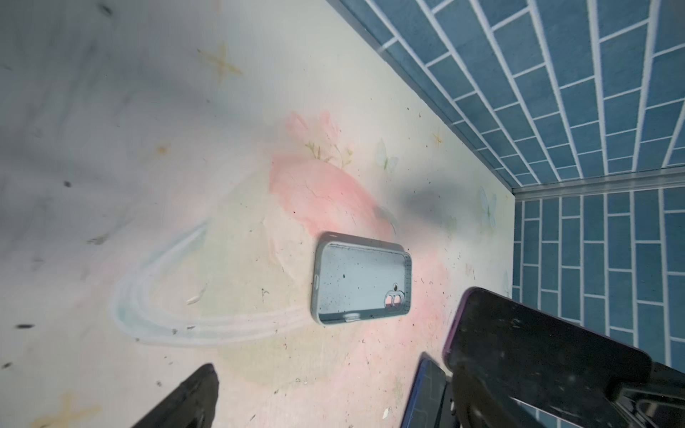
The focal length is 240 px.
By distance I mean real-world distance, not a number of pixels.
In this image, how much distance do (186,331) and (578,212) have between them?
885 millimetres

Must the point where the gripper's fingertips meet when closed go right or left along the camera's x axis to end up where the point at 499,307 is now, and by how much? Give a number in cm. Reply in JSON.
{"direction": "right", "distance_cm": 12.9}

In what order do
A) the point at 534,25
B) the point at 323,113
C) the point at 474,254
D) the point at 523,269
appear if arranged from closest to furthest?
1. the point at 323,113
2. the point at 534,25
3. the point at 474,254
4. the point at 523,269

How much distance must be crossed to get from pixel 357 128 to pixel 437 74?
191 mm

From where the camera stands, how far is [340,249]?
0.247 metres

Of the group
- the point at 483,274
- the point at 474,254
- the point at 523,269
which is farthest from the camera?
the point at 523,269

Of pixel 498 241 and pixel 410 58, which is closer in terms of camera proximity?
pixel 410 58

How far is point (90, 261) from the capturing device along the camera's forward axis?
130 mm

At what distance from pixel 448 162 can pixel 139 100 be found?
1.350ft

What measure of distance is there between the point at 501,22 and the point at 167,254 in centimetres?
39.6

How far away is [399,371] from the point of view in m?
0.309

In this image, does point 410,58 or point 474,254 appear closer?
point 410,58

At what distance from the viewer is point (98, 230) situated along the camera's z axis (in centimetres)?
13.2

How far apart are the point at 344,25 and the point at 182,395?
317 mm

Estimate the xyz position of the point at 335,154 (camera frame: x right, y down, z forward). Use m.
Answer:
(0.002, -0.075, 0.244)

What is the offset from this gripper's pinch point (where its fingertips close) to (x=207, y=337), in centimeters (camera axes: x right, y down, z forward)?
(-8.6, 1.5, 7.1)

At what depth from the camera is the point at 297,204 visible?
21.4cm

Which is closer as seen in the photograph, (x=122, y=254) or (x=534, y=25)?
(x=122, y=254)

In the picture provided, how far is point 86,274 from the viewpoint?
0.129m

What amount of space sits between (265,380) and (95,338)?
113mm

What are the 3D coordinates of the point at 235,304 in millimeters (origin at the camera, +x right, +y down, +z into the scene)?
(-72, 49, 178)

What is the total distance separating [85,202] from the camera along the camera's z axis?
0.423ft

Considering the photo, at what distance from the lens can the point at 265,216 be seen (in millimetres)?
194

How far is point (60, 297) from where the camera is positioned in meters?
0.122

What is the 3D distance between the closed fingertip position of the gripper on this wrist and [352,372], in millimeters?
184

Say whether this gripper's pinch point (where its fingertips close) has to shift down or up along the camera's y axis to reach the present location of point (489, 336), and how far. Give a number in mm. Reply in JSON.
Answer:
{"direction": "down", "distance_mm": 22}

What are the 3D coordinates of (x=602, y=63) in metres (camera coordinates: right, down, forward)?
(0.339, -0.202, 0.304)
